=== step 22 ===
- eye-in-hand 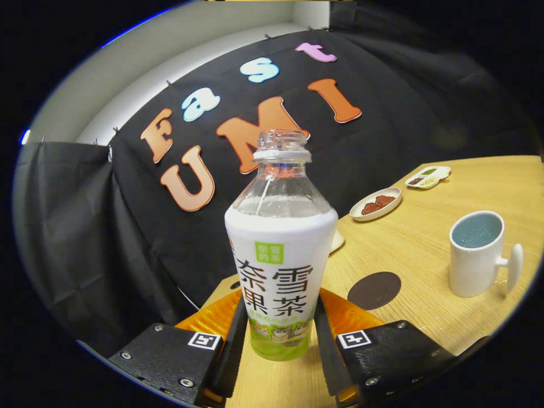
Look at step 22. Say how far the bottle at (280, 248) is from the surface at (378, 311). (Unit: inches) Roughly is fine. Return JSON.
{"estimate_in": 8}
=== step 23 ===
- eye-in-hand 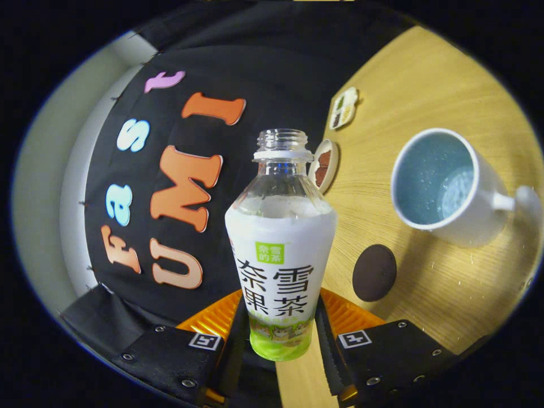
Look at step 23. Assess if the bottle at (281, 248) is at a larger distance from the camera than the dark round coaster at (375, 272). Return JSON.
{"estimate": false}
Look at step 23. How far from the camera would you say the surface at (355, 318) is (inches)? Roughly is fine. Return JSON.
{"estimate_in": 3}
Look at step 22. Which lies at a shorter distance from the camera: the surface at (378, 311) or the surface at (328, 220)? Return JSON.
{"estimate": "surface at (328, 220)"}
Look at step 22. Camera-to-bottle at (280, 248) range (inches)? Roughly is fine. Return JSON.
{"estimate_in": 3}
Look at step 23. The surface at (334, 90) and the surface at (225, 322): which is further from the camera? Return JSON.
{"estimate": "surface at (334, 90)"}
